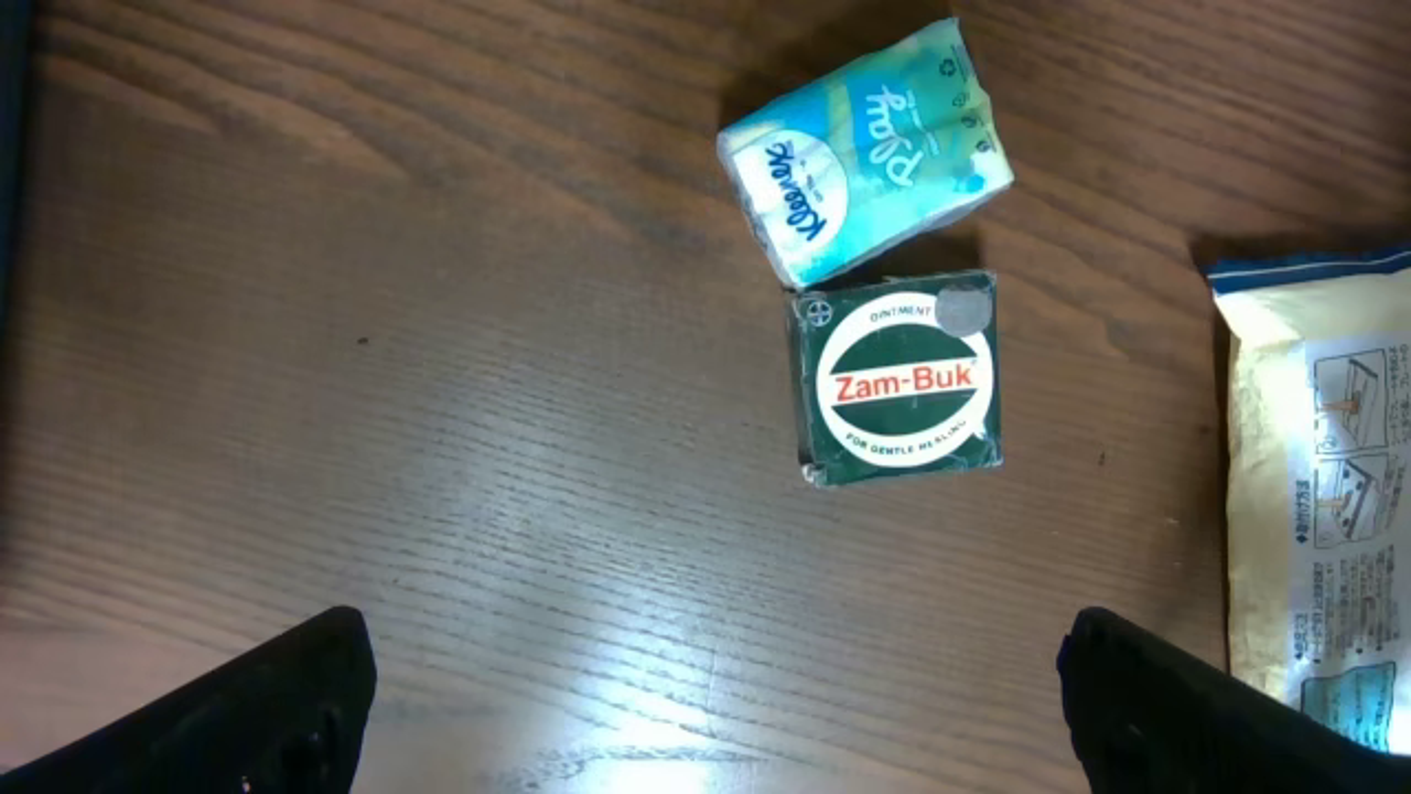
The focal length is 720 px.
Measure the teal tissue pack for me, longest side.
3.0 in.
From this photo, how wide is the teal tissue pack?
It measures about 2.0 in.
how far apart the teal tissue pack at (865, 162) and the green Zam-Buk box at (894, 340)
The distance is about 2.1 in.
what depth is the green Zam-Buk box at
The camera is 8.7 in from the green Zam-Buk box.
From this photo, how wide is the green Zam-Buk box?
Just about 2.5 in.
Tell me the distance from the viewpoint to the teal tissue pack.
Around 8.0 in.
